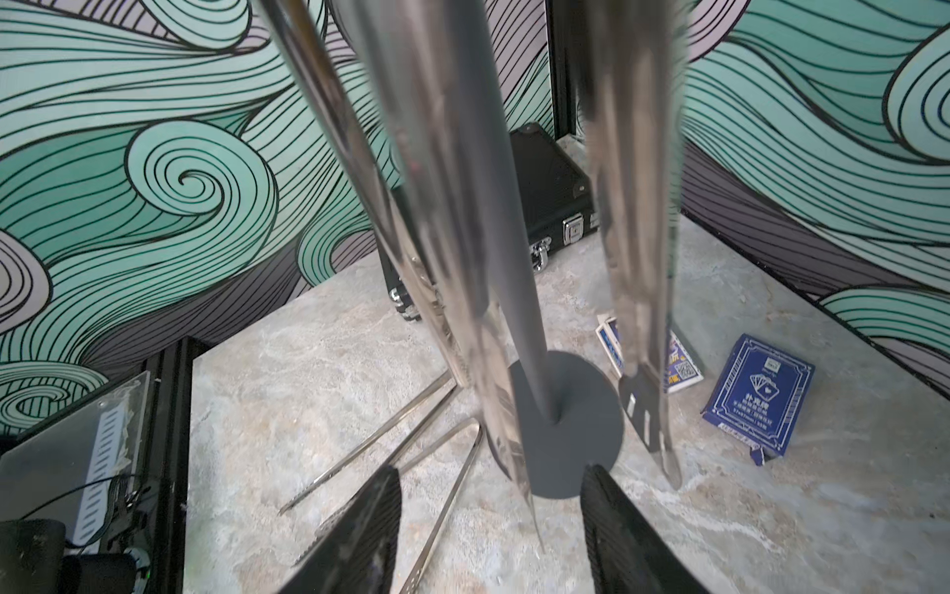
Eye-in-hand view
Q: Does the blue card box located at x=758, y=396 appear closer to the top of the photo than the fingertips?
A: Yes
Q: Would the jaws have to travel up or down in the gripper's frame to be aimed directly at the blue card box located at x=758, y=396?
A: Down
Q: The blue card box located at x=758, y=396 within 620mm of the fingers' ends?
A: Yes
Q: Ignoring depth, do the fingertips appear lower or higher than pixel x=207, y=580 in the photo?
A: Higher
